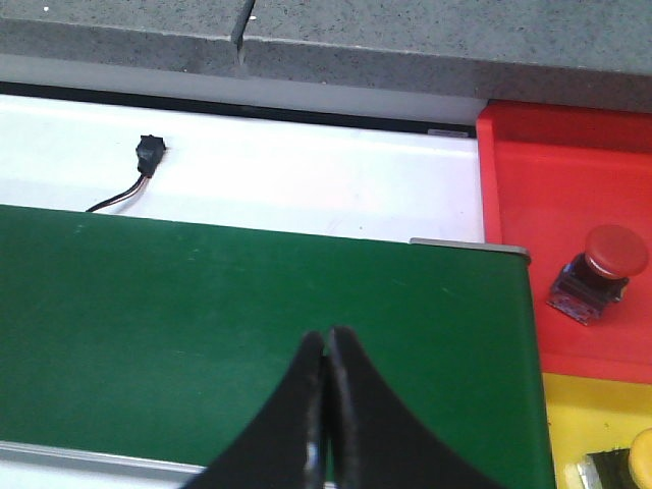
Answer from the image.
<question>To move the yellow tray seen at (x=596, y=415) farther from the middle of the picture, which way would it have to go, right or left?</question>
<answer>Right</answer>
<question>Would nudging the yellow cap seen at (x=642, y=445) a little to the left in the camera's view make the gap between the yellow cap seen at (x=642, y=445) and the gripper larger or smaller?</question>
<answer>Smaller</answer>
